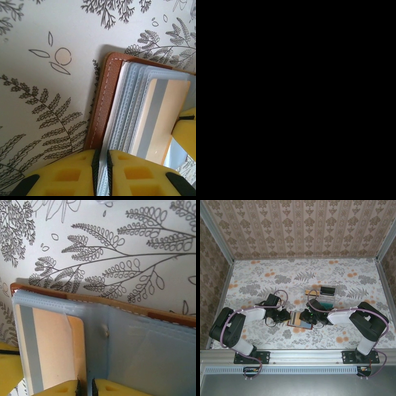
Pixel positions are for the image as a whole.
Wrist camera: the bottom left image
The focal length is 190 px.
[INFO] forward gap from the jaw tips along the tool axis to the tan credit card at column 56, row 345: 15 mm.
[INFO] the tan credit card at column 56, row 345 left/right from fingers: 16 mm left.
